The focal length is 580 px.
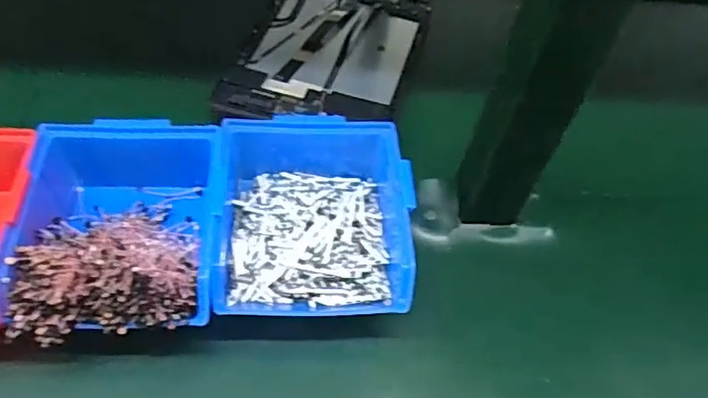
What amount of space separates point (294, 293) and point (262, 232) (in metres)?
0.050

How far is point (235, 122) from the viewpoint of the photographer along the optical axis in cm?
39.4

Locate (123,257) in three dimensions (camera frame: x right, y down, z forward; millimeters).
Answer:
(-142, 36, 350)

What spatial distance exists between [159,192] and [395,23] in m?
0.277

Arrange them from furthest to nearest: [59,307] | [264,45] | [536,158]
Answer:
[264,45]
[536,158]
[59,307]

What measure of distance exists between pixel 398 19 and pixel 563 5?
288 millimetres

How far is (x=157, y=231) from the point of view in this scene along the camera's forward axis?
399 millimetres

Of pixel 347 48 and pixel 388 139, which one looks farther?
pixel 347 48

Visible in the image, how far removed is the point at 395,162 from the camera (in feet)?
1.284

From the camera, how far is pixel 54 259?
0.335 m

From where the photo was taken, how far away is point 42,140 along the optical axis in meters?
0.371

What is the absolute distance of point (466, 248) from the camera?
43.1cm

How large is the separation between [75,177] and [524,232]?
0.336m

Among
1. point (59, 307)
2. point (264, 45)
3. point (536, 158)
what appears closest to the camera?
point (59, 307)

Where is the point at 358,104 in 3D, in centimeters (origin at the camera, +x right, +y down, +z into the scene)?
(0.3, -7.9, 49.1)

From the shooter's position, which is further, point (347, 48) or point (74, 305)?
point (347, 48)

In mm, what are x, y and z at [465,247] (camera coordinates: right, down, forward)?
(82, 36, 431)

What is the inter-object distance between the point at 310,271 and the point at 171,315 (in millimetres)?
98

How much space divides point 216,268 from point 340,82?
0.747ft

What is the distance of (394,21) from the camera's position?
562 mm

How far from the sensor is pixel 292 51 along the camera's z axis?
530mm

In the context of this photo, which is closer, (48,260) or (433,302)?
(48,260)

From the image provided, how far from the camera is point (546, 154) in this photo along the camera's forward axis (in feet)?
1.241
